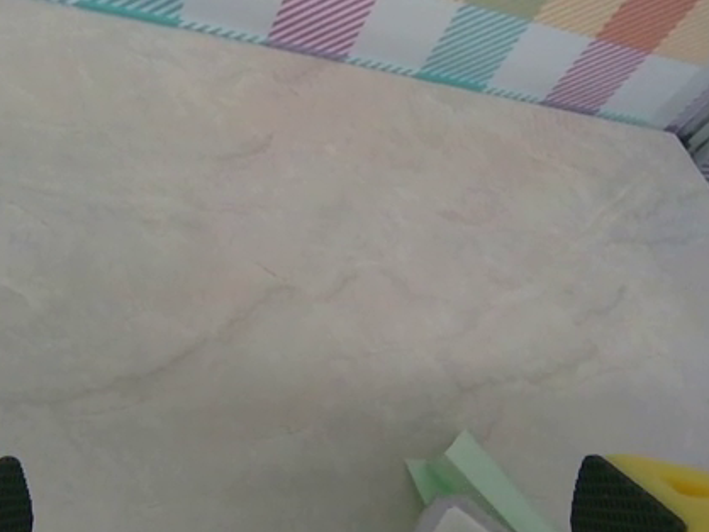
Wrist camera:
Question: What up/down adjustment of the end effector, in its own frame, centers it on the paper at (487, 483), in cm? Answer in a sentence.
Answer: The gripper's vertical error to the paper at (487, 483), expressed in its own frame, is 25.5 centimeters down.

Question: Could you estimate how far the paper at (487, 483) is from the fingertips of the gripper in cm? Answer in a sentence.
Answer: The fingertips are 37.4 centimeters from the paper at (487, 483).

